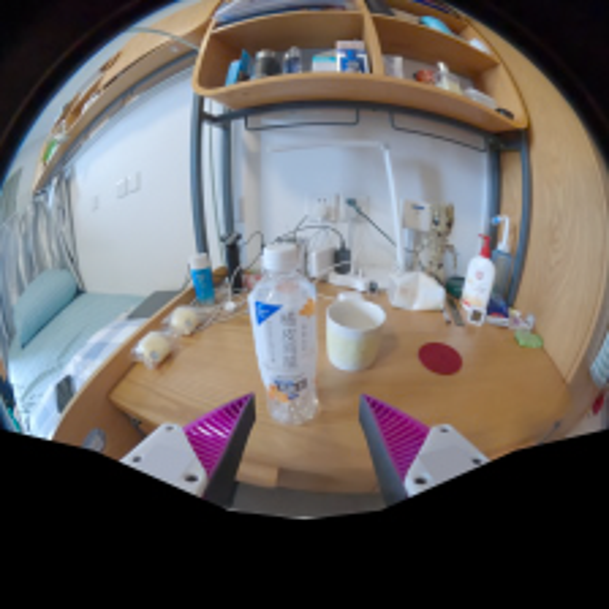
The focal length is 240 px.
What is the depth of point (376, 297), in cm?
55.8
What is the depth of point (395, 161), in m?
0.559
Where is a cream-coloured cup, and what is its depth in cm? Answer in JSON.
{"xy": [365, 333], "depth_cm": 30.5}
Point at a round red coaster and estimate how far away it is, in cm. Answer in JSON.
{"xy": [439, 357], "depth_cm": 35.5}
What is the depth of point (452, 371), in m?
0.321
